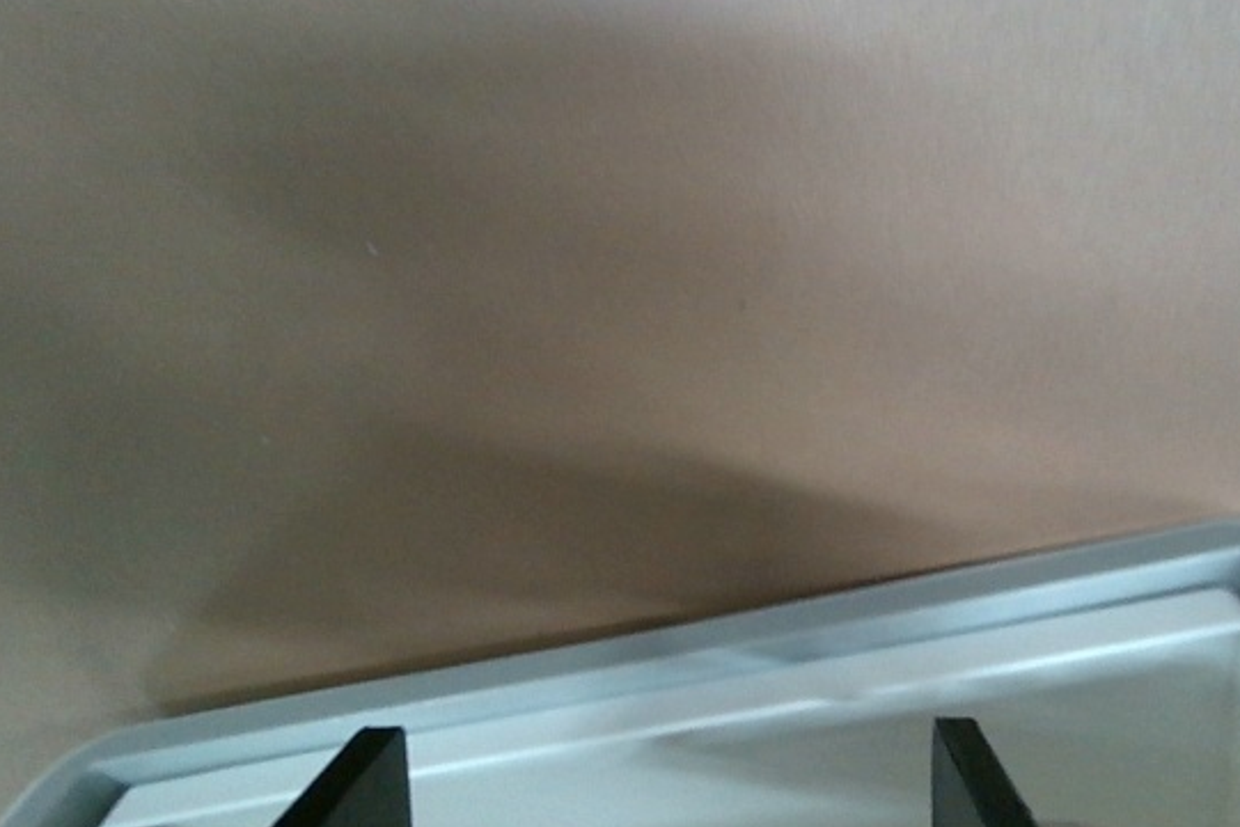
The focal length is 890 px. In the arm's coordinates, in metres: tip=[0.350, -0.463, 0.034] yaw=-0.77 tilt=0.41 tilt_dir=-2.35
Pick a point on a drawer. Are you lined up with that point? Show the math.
Drawer: at (681, 654)
Going straight down, the gripper lands at: (682, 634)
Offset right in the picture ≈ -0.001 m
Offset up in the picture ≈ -0.002 m
Picture right, in the arm's axes = (cos(yaw), sin(yaw)) = (cos(-0.77), sin(-0.77)) = (0.718, -0.696)
Picture up, in the arm's axes = (-sin(yaw), cos(yaw)) = (0.696, 0.718)
Move = offset right × picture right + offset up × picture up = -0.001 × (0.718, -0.696) + (-0.002) × (0.696, 0.718) = (-0.002, -0.001) m
Goal = tip + move = (0.350, -0.463) + (-0.002, -0.001) = (0.348, -0.464) m
Distance to move = √((-0.002)² + (-0.001)²) = 0.002 m
Lined up (within 0.02 m)? 0.002 < 0.02, so yes
